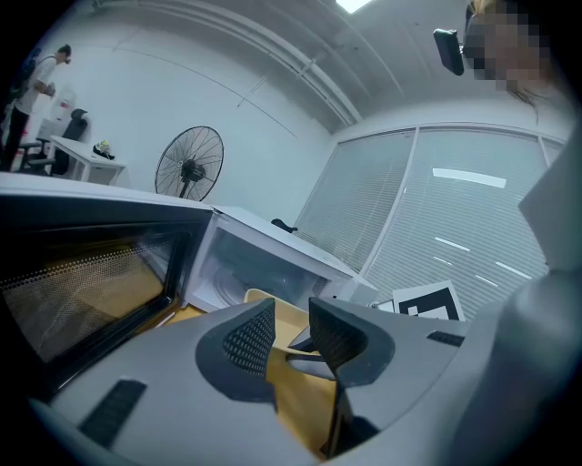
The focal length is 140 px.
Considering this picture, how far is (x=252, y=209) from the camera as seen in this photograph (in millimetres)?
1602

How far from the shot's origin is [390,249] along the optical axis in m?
0.776

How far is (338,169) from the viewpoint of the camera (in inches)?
58.96

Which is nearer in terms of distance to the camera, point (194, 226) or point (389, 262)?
point (194, 226)

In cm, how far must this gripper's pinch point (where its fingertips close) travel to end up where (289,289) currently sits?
35.5

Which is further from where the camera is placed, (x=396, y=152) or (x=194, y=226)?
(x=396, y=152)

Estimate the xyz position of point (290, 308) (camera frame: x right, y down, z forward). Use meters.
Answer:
(-0.002, 0.140, 0.234)

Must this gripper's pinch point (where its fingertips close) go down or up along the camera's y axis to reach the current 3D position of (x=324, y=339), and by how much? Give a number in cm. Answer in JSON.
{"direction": "down", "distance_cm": 1.9}

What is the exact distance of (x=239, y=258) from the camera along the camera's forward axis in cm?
49.3

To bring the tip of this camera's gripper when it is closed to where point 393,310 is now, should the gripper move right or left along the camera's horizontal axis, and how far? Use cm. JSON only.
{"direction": "right", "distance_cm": 9.2}

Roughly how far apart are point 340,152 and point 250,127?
3.844 feet

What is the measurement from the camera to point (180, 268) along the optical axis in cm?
20.0

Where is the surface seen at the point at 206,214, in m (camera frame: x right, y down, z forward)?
(-0.143, -0.030, 0.210)

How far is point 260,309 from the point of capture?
3.23 inches

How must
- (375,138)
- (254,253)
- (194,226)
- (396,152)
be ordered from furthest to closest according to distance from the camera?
(375,138)
(396,152)
(254,253)
(194,226)

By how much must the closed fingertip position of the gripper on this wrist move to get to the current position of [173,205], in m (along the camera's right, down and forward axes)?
(-0.148, -0.085, 0.021)

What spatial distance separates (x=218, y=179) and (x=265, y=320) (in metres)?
1.659

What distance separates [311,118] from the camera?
5.515 feet

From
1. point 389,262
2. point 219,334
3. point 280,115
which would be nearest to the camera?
point 219,334

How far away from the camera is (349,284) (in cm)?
29.7

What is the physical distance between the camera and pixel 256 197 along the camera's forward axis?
1.595 metres

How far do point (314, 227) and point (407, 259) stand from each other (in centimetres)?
94.2

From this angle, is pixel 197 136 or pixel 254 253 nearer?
pixel 254 253

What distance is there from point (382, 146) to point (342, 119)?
2.935 ft

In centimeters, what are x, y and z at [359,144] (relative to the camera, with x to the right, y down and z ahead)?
(80.3, -104.2, 136.5)

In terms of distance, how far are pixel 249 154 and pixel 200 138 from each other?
25.20 inches

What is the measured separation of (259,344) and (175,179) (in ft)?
4.562
